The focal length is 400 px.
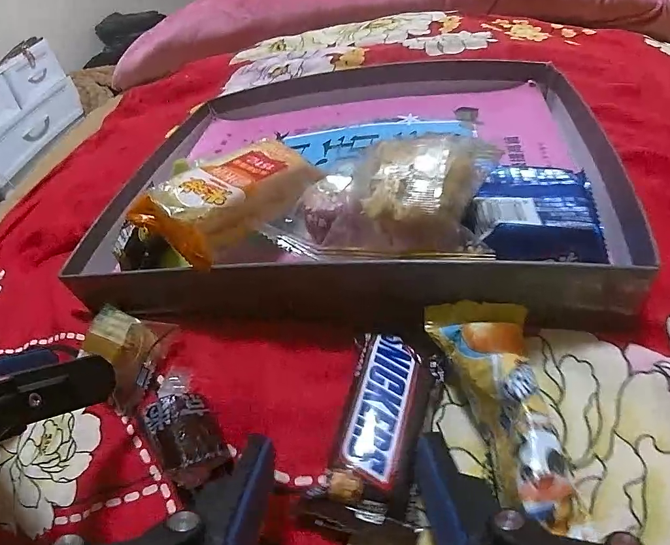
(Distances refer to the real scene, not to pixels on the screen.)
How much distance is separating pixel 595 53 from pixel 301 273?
38.8cm

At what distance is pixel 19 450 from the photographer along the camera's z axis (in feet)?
0.50

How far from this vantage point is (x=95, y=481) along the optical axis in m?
0.14

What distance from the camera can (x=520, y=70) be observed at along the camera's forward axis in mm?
265

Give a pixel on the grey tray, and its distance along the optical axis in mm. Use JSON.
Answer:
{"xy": [353, 292], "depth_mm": 155}

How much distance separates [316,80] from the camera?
1.057 feet

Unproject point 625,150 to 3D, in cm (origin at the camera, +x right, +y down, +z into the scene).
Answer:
(17.9, -8.6, 19.6)

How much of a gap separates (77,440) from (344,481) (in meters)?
0.14

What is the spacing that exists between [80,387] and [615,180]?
0.822 feet

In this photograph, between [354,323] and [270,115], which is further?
[270,115]

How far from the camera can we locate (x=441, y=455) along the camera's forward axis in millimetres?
95

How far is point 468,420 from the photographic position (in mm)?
123

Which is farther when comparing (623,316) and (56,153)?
(56,153)

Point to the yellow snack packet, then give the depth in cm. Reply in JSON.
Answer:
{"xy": [510, 406], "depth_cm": 10.4}

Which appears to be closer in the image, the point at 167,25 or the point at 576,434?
the point at 576,434

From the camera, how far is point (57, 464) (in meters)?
0.14

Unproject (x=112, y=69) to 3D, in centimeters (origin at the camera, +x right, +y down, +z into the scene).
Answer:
(-99.6, -96.8, 146.1)

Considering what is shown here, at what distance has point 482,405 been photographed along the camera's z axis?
115 millimetres

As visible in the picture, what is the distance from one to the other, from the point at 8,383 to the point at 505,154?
0.881ft
